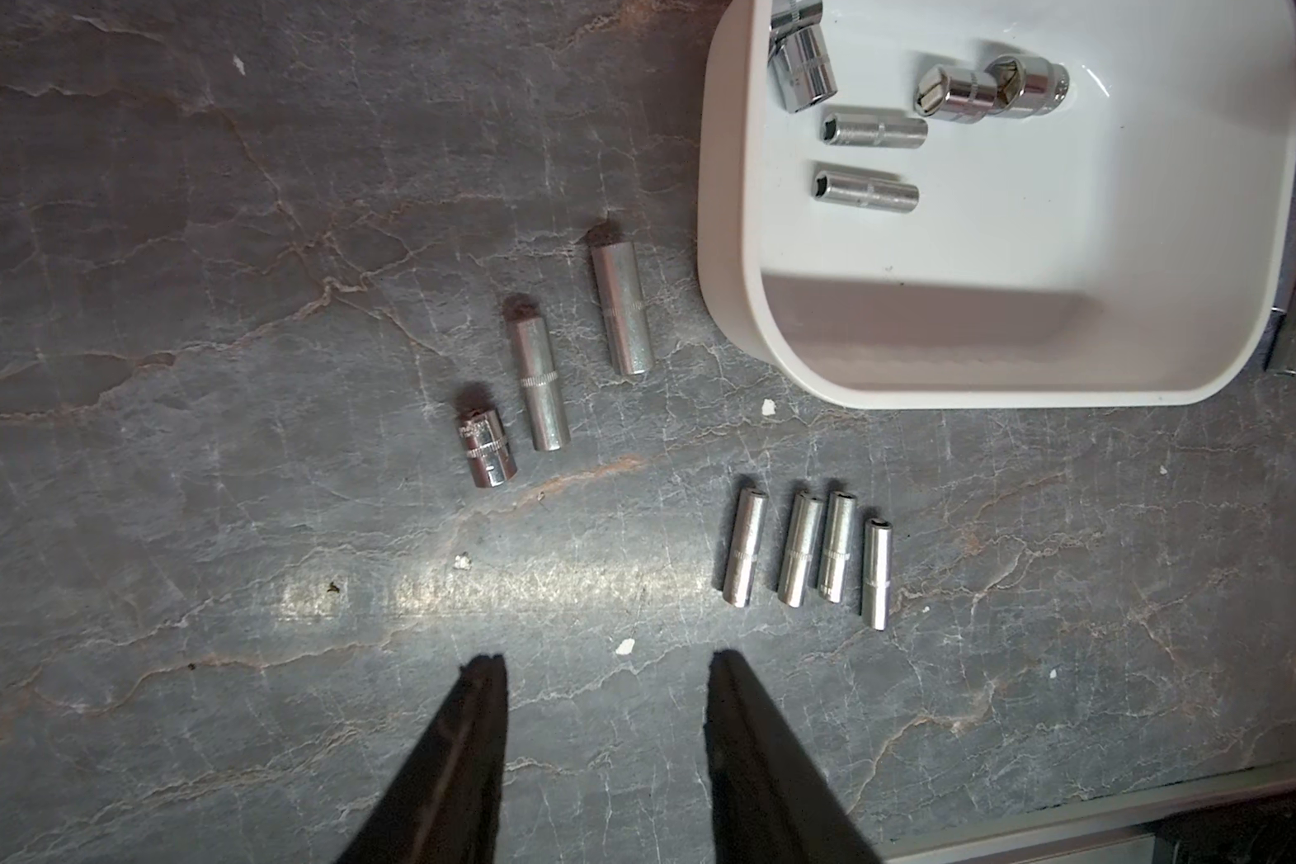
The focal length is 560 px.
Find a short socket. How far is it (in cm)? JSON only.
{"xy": [487, 446], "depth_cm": 20.4}
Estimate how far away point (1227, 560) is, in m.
0.340
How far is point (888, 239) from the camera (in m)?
0.252
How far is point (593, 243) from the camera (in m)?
0.221
